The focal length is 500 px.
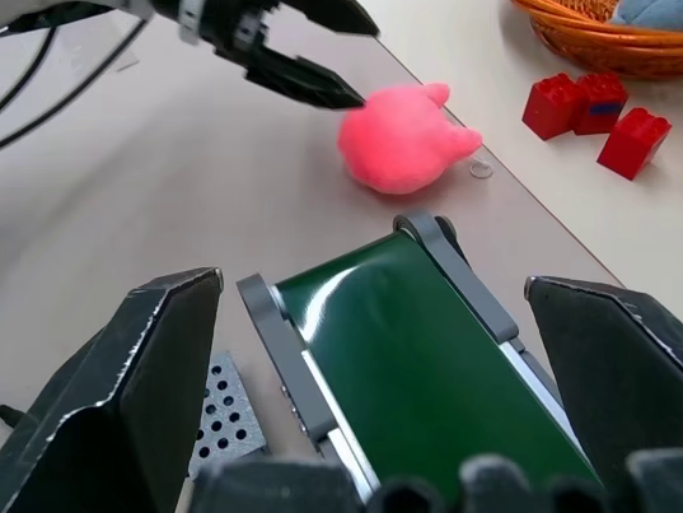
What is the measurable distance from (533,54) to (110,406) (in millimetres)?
514

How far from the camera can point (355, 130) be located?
0.364m

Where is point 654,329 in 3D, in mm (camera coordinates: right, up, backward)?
(43, -10, -68)

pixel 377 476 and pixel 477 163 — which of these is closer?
pixel 377 476

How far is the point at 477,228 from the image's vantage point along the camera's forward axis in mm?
359

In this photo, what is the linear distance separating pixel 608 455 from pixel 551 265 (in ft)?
0.932

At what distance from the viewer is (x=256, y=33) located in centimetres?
28.9

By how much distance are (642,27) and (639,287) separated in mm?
233

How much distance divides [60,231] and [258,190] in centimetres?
14.6

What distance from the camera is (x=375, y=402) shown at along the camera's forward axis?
219 mm

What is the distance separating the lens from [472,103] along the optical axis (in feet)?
1.436

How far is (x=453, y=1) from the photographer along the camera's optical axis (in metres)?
0.536

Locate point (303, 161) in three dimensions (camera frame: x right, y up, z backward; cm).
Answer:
(-3.0, 7.6, -39.9)

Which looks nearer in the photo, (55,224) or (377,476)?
(377,476)

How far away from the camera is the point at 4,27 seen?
278 mm

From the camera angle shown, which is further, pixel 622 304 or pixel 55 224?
pixel 55 224

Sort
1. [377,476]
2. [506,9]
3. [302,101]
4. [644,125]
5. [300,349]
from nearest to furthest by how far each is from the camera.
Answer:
[377,476] < [300,349] < [302,101] < [644,125] < [506,9]

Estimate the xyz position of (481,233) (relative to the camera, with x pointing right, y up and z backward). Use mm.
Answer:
(99, 16, -357)

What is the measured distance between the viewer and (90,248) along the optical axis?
0.352m

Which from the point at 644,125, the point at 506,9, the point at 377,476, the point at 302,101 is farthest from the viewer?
the point at 506,9

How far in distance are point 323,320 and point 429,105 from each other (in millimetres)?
199

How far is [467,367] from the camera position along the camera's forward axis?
0.746ft
